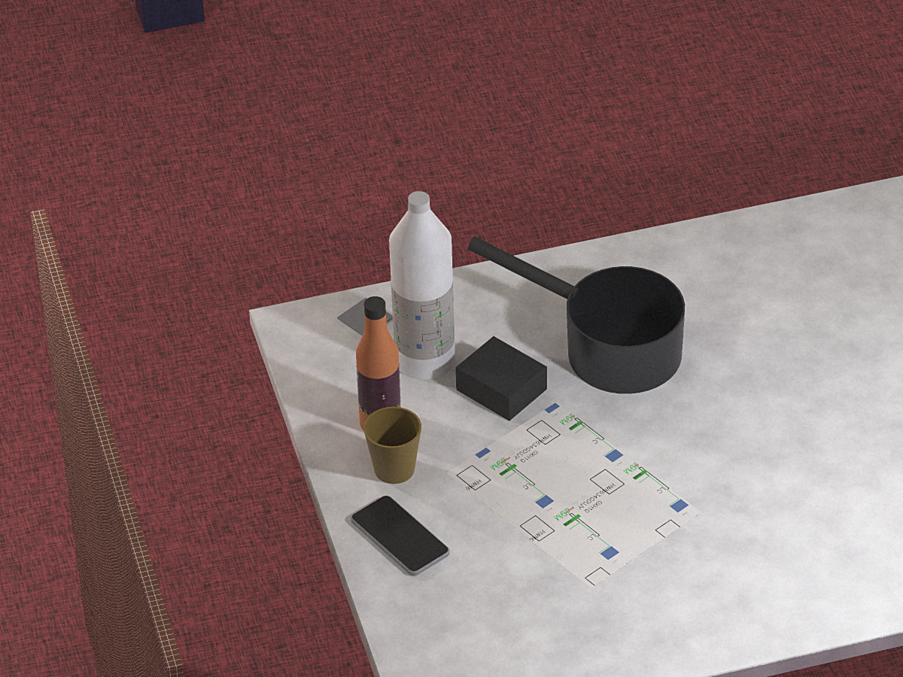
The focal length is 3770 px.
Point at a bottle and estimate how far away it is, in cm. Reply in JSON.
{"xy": [422, 292], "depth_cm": 531.9}
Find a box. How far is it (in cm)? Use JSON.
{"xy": [501, 378], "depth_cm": 536.9}
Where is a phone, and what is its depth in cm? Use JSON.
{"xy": [399, 535], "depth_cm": 520.7}
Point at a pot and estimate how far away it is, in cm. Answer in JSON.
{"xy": [612, 322], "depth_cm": 551.1}
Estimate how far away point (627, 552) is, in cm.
518.5
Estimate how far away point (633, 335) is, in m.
5.490
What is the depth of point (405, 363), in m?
5.429
